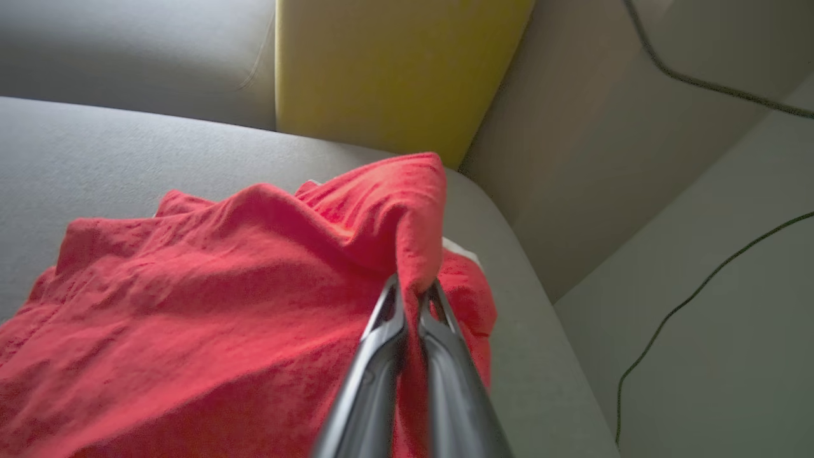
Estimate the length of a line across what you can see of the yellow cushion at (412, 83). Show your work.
Real size: about 29.8 cm
Endpoints: (275, 83), (498, 83)
Apparent size = 498 - 275 = 223 px
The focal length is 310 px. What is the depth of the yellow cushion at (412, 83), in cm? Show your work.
Depth = focal length * real size / apparent size = 310 * 29.8 / 223 = 41.4 cm
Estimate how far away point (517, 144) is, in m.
0.440
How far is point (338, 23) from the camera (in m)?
0.357
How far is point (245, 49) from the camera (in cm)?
59.4
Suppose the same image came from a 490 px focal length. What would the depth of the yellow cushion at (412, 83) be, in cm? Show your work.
Depth = focal length * real size / apparent size = 490 * 29.8 / 223 = 65.5 cm
